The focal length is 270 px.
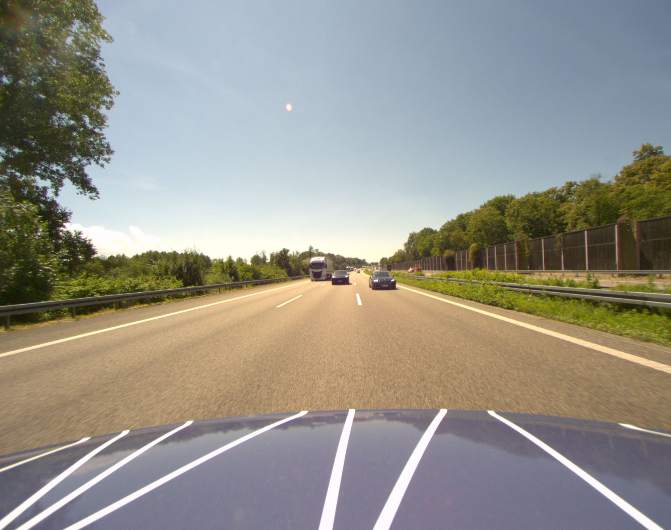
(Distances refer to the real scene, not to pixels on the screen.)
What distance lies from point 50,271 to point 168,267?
10097mm

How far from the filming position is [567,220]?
1909 inches

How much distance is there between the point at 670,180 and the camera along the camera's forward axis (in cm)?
3323

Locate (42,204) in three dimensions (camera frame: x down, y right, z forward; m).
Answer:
(-5.96, -29.01, 29.17)

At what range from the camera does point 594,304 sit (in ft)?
23.2

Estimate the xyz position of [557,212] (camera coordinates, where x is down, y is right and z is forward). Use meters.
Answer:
(-11.26, 47.88, 55.60)

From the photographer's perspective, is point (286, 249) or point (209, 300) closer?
point (209, 300)

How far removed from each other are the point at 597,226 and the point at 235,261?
39810mm

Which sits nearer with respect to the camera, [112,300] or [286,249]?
[112,300]

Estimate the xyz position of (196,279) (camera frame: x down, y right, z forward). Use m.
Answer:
(1.27, -11.56, 23.53)

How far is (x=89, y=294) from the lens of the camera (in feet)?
44.2

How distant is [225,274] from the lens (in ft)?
103

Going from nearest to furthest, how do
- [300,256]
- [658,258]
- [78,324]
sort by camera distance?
[78,324] < [658,258] < [300,256]

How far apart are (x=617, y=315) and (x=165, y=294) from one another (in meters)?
19.5

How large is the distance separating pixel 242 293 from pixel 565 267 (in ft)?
125

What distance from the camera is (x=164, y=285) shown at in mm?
18045

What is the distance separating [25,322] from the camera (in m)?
11.4

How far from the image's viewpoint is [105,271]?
18.9 metres

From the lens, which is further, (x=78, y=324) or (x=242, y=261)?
(x=242, y=261)

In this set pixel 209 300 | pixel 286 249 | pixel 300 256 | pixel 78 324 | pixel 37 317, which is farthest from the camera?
pixel 300 256

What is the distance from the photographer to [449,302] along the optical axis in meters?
12.2

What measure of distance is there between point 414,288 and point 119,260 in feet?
67.8

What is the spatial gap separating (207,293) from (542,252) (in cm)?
4283
